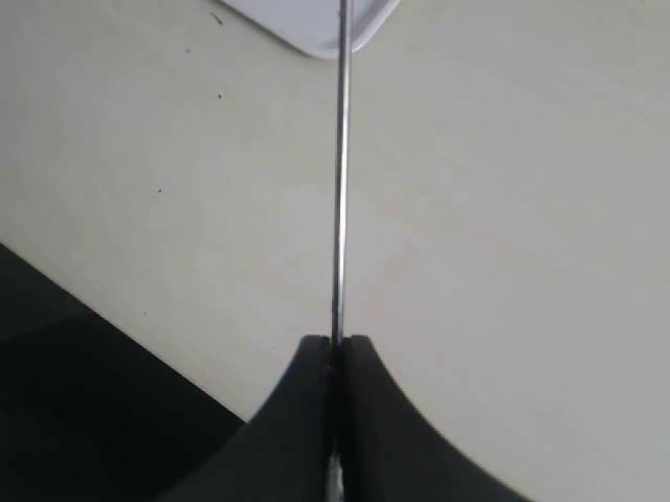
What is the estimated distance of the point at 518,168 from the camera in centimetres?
32.4

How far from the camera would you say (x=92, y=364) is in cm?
32.8

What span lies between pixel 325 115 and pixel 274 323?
14.2 cm

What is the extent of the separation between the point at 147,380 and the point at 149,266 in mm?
72

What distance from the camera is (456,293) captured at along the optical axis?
1.020ft

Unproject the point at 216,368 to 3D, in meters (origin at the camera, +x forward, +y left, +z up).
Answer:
(0.318, 0.072, -0.084)

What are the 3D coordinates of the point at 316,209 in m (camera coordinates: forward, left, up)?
(0.334, 0.011, 0.014)

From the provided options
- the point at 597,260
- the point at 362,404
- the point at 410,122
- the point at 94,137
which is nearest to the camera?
the point at 362,404

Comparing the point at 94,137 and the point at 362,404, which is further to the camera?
the point at 94,137

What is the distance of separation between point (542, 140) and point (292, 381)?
28.5 cm

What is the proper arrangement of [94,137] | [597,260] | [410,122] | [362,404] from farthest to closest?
1. [94,137]
2. [410,122]
3. [597,260]
4. [362,404]

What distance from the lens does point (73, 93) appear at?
37.8 centimetres

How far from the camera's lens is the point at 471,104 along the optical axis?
1.110 ft

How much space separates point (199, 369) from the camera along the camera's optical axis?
0.319 meters

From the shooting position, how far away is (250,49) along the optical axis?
0.369m

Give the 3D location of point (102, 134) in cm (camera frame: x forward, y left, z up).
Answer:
(36.7, 16.3, 6.8)

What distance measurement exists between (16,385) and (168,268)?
119 mm

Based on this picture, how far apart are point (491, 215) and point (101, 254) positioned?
0.255 metres

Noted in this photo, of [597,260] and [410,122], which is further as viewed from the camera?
[410,122]

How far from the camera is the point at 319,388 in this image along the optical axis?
9.1 cm

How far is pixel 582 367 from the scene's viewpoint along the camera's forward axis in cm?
29.3

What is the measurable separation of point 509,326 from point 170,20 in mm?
317
